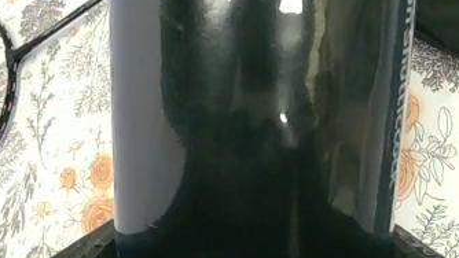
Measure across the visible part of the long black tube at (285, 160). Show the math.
Actual size ≈ 5.8 cm
Edges: (116, 160), (396, 160)
Apparent size = 396 − 116 = 280 px
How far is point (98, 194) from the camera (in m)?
0.45
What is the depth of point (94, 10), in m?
0.50
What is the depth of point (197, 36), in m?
0.09
